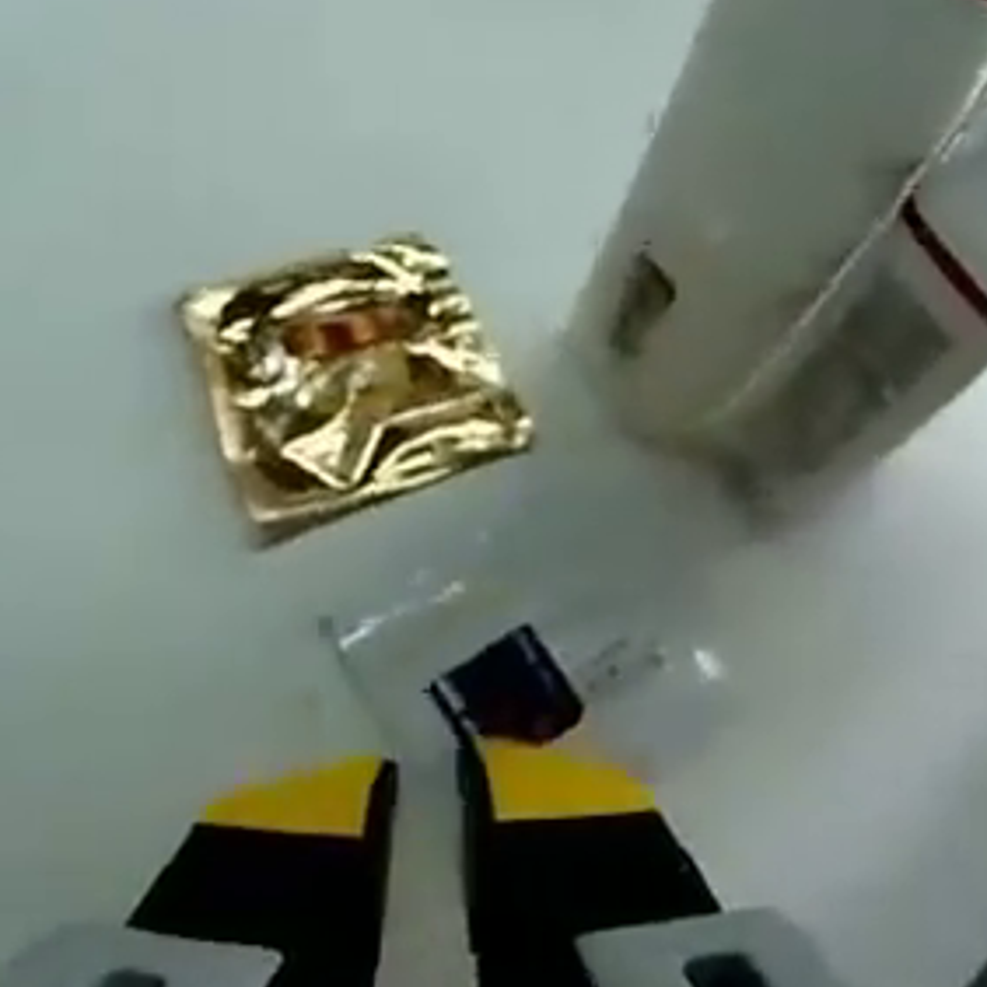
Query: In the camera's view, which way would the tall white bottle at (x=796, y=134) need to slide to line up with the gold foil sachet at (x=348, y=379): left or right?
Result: Left.
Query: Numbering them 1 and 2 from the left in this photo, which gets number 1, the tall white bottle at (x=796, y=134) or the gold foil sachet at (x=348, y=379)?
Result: The gold foil sachet.
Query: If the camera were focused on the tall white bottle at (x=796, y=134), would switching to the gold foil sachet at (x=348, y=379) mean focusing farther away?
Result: Yes.
